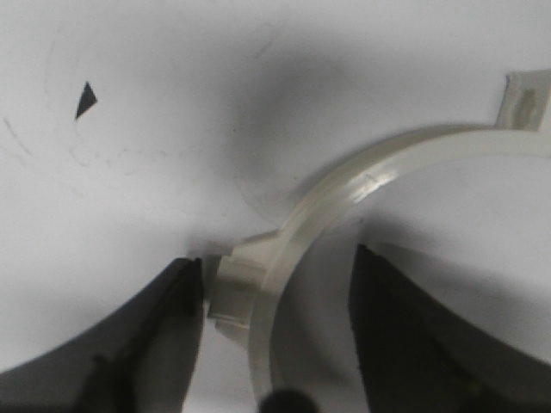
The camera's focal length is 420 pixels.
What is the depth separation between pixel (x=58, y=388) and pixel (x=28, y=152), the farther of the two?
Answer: 6.3 cm
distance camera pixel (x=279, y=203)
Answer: 12.6 cm
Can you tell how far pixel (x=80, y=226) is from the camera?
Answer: 12.8 cm
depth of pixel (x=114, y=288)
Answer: 13.1 cm
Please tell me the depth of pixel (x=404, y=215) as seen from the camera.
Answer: 12.7 cm
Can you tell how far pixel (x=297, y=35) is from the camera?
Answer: 11.8 cm
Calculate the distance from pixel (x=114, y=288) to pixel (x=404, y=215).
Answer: 9.1 cm
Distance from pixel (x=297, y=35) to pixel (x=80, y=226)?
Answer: 8.5 cm
